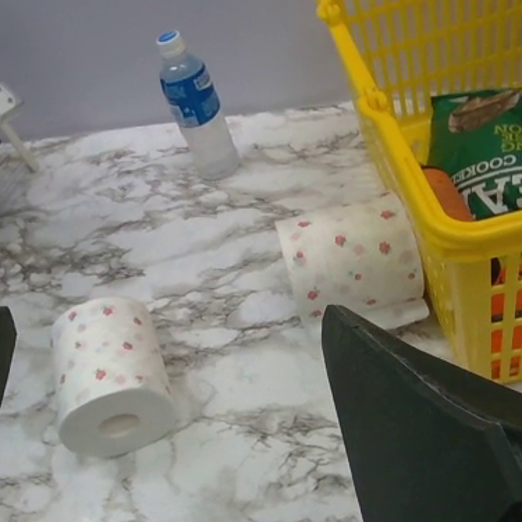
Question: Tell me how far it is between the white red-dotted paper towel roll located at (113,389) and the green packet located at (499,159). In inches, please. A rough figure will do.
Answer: Approx. 17 inches

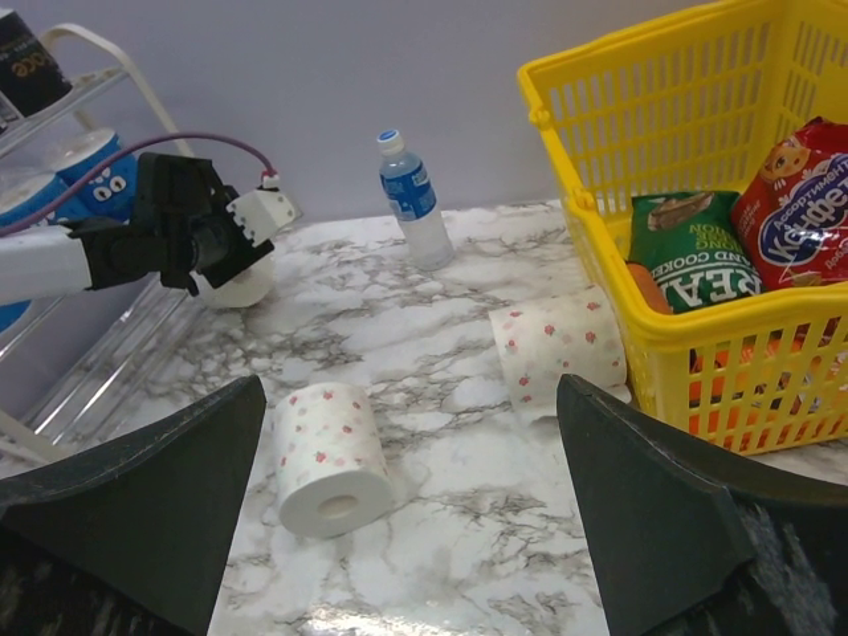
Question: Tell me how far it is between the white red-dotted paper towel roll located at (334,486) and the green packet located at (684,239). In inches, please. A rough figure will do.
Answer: Approx. 18 inches

